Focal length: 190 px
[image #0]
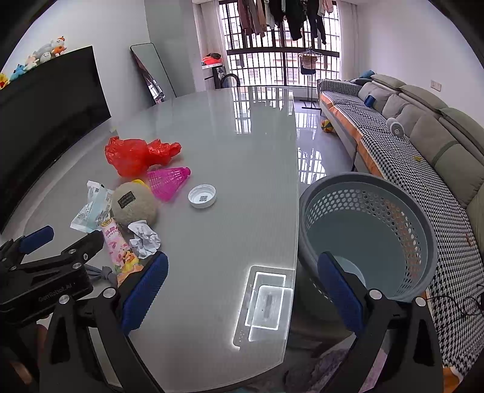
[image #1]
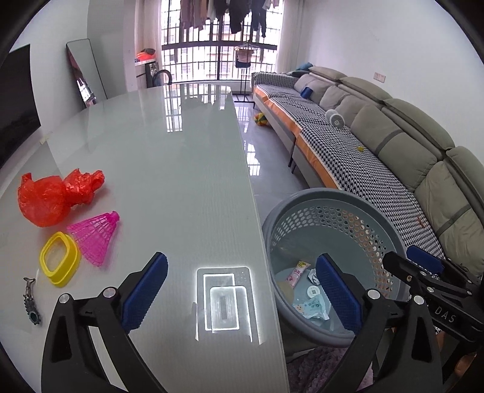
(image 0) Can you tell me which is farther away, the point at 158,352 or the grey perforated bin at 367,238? The grey perforated bin at 367,238
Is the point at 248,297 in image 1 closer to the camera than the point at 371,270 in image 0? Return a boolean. True
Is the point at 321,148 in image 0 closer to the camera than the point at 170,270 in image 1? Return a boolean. False
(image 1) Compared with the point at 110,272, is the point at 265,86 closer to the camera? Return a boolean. False
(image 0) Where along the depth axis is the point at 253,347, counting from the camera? 5.0 in
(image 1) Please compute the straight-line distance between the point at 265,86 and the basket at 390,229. 95.9 in
